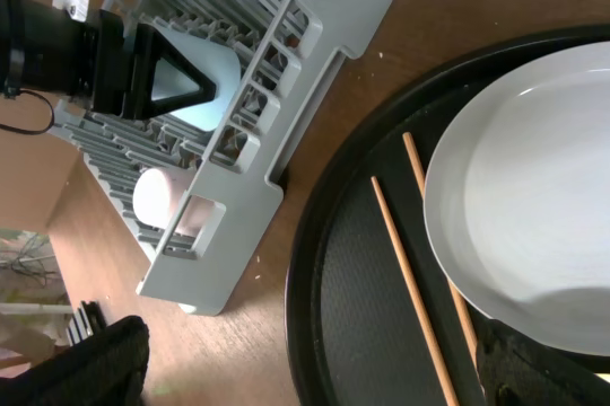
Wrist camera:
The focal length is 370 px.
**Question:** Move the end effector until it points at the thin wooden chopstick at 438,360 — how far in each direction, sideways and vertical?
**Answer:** Move 8.8 cm right and 13.4 cm down to align with the thin wooden chopstick at 438,360.

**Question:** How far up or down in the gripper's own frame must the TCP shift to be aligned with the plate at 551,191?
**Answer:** For the arm to point straight at the plate at 551,191, its up/down shift in the gripper frame is 2.1 cm down.

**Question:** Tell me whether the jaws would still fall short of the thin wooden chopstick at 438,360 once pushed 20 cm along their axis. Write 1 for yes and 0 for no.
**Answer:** 0

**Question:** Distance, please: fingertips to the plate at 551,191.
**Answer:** 21.8 cm, roughly.

